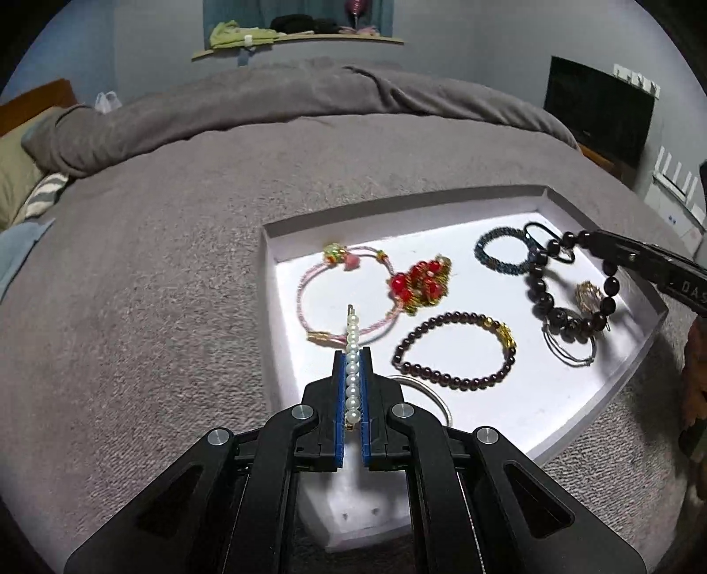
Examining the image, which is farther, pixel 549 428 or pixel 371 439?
pixel 549 428

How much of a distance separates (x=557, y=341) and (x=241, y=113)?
0.68 metres

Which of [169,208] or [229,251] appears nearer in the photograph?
[229,251]

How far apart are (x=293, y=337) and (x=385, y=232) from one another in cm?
11.1

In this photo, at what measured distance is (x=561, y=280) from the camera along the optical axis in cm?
18.0

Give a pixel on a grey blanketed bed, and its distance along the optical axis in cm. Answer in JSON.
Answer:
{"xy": [176, 265], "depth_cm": 19.7}

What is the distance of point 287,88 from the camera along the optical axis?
49.1 centimetres

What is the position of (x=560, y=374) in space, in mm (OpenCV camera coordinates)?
(130, 52, 129)

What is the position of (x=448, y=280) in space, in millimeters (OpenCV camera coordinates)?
(67, -8, 185)

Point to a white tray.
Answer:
(655, 327)

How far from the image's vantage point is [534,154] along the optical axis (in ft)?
1.40

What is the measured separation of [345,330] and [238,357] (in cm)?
6.5

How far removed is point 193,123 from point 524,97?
1.96 metres

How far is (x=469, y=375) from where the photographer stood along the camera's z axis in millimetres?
136

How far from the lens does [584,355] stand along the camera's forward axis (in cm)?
13.4

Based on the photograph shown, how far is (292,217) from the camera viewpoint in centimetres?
18.3

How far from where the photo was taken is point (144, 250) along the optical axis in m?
0.21

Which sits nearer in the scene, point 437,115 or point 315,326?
point 315,326

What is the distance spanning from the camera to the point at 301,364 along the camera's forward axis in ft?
0.47
